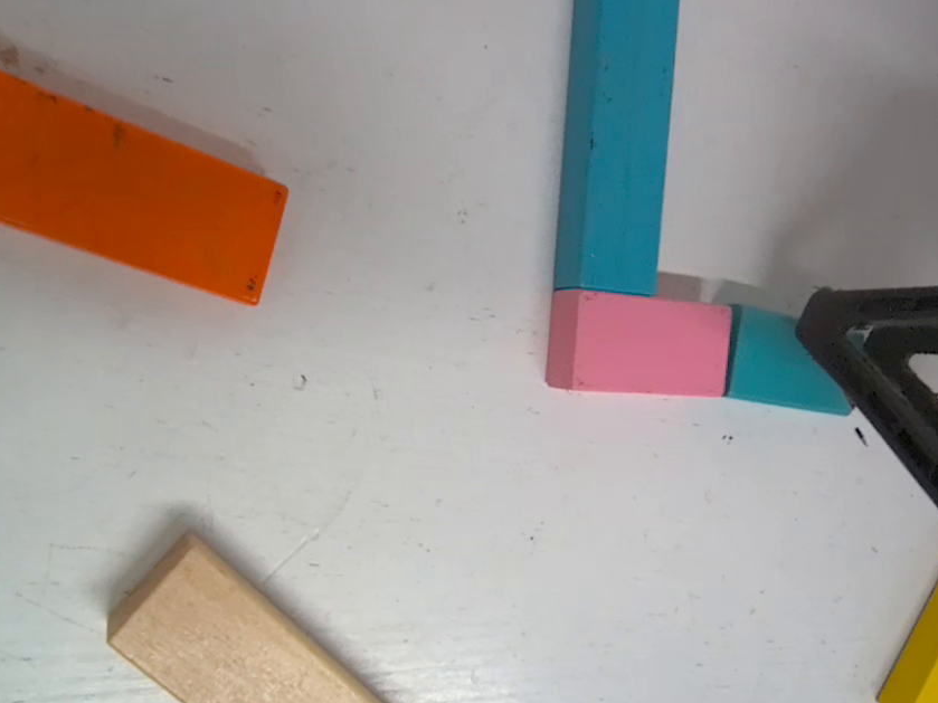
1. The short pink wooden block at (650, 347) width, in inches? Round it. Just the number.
1
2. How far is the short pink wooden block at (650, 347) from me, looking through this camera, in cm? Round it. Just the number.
23
